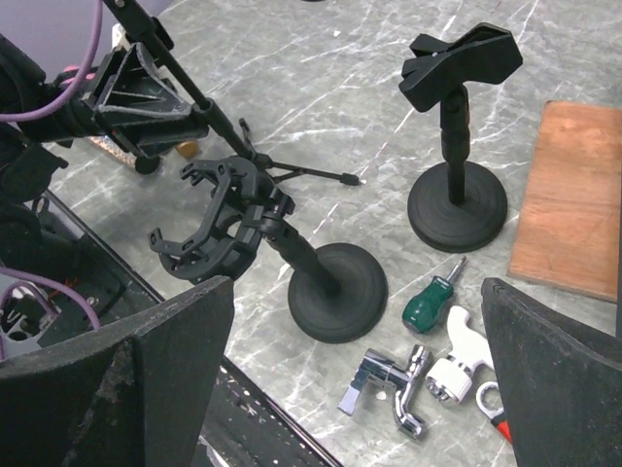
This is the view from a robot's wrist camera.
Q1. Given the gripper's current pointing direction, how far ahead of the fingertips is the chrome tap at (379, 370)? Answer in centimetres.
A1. 7.7 centimetres

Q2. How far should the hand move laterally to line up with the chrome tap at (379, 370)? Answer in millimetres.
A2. right 13 millimetres

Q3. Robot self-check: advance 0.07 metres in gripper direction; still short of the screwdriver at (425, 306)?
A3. yes

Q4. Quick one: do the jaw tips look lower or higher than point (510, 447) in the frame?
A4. higher

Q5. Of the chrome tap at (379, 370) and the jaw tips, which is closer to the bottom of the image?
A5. the chrome tap at (379, 370)

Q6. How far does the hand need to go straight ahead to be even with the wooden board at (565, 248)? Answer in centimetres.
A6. 17.9 centimetres

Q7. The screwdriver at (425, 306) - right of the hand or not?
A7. yes

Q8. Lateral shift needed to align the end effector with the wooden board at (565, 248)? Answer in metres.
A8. right 0.201 metres

